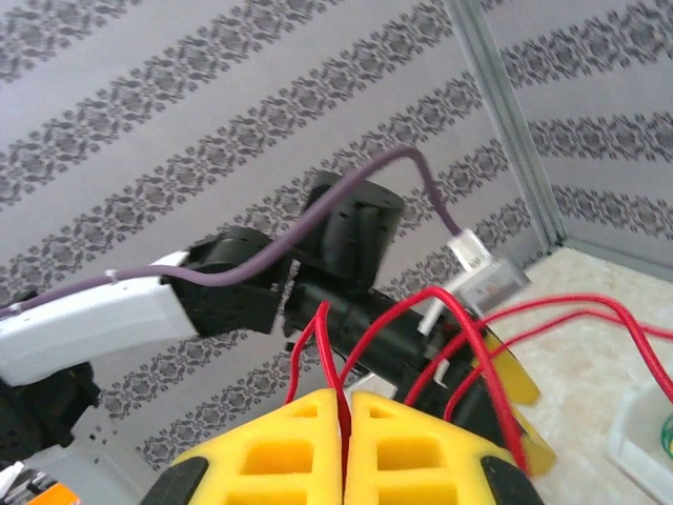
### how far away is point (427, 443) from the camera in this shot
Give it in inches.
The z-distance from the camera to point (427, 443) is 2.8 in.

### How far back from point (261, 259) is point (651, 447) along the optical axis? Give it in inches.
Measured from the camera, point (651, 447) sits behind point (261, 259) by 4.5 in.

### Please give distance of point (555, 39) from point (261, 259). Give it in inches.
Point (261, 259) lies at a distance from point (555, 39) of about 22.2 in.

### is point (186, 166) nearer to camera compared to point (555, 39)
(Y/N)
N

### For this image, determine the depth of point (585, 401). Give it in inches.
The depth of point (585, 401) is 20.1 in.

